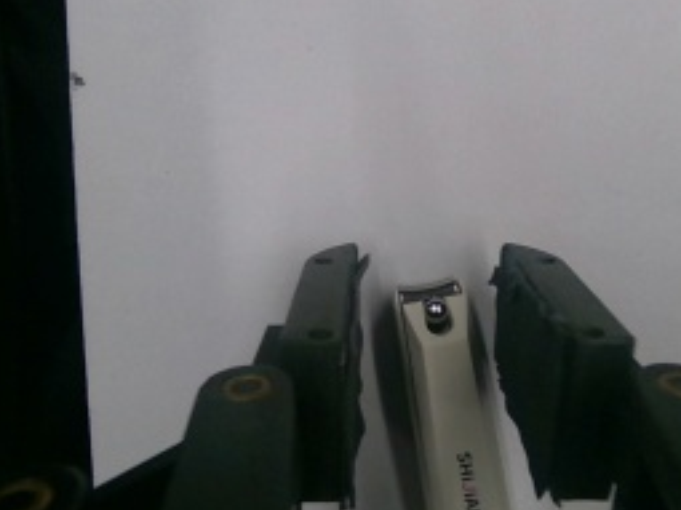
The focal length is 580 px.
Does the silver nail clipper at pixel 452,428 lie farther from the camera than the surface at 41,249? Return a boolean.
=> False
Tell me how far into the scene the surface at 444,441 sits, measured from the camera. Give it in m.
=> 0.093 meters
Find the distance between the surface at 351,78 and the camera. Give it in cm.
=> 11.8 centimeters
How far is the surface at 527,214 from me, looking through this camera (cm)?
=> 11.2 centimeters
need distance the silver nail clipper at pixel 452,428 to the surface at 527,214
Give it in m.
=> 0.044 meters
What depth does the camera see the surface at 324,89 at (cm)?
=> 11.8 centimeters
